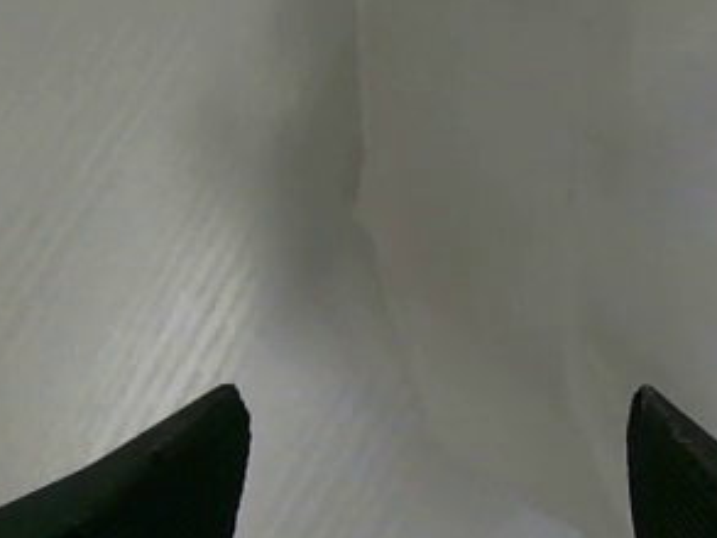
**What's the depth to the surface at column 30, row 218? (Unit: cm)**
Somewhere near 24 cm.

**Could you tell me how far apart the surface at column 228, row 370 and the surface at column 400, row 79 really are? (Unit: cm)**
My estimate is 9 cm.

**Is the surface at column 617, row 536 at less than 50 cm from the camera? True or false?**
true

